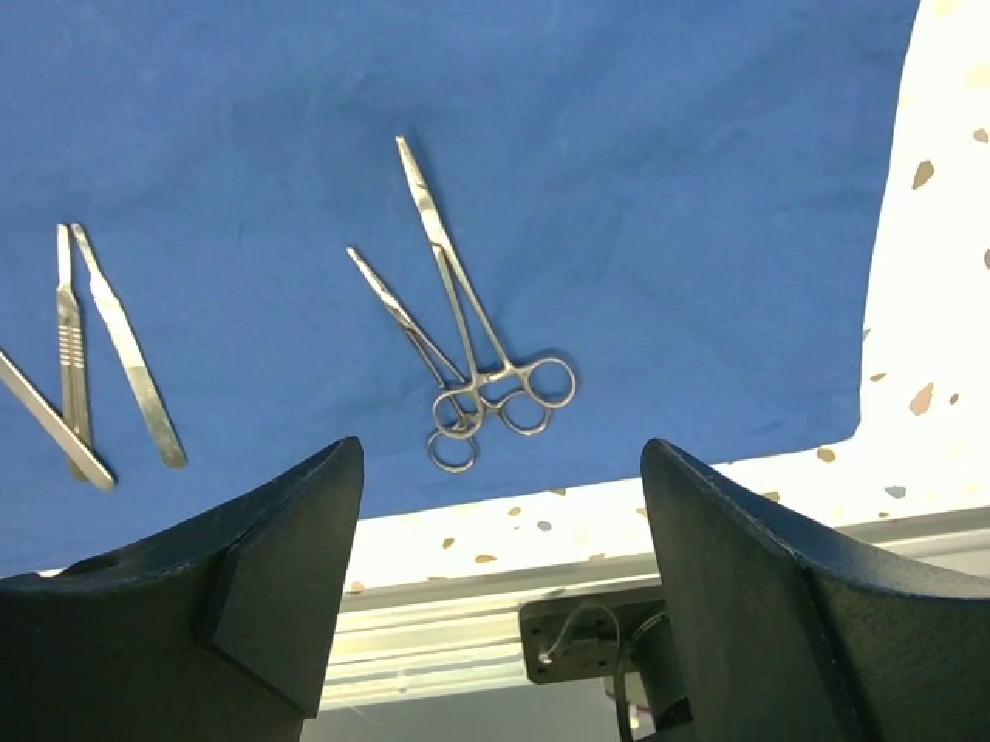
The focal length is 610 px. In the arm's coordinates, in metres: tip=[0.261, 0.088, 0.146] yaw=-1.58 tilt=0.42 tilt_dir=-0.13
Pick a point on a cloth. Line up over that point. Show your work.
Cloth: pixel (658, 173)
Spot straight below the gripper: (488, 288)
Gap right in the picture ≈ 0.070 m
Gap up in the picture ≈ 0.049 m
Picture right, in the arm's axes = (cos(yaw), sin(yaw)) = (cos(-1.58), sin(-1.58)) = (-0.009, -1.000)
Picture up, in the arm's axes = (-sin(yaw), cos(yaw)) = (1.000, -0.009)
Move = gap right × picture right + gap up × picture up = 0.070 × (-0.009, -1.000) + 0.049 × (1.000, -0.009) = (0.048, -0.070) m
Target = tip + move = (0.261, 0.088) + (0.048, -0.070) = (0.309, 0.018) m
Distance to move = √(0.048² + (-0.070)²) = 0.085 m
Already lined up (within 0.02 m)? 0.085 ≥ 0.02, so no
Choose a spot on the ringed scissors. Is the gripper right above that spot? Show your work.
Ringed scissors: pixel (444, 254)
Spot straight below the gripper: (488, 288)
Gap right in the picture ≈ -0.018 m
Gap up in the picture ≈ 0.017 m
Picture right, in the arm's axes = (cos(yaw), sin(yaw)) = (cos(-1.58), sin(-1.58)) = (-0.009, -1.000)
Picture up, in the arm's axes = (-sin(yaw), cos(yaw)) = (1.000, -0.009)
Move = gap right × picture right + gap up × picture up = -0.018 × (-0.009, -1.000) + 0.017 × (1.000, -0.009) = (0.017, 0.018) m
Target = tip + move = (0.261, 0.088) + (0.017, 0.018) = (0.278, 0.106) m
Distance to move = √(0.017² + 0.018²) = 0.025 m
Lined up (within 0.02 m)? 0.025 ≥ 0.02, so no
